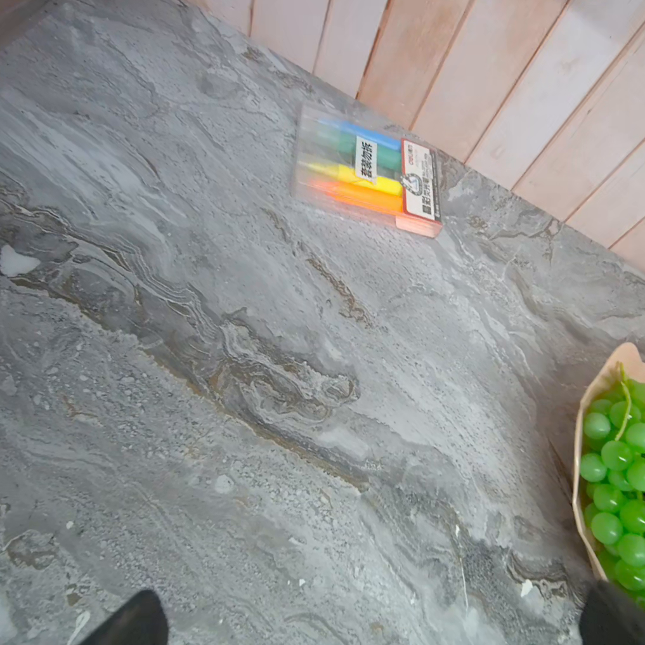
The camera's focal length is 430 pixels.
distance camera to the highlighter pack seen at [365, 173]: 37 centimetres.
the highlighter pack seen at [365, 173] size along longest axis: 13 centimetres.
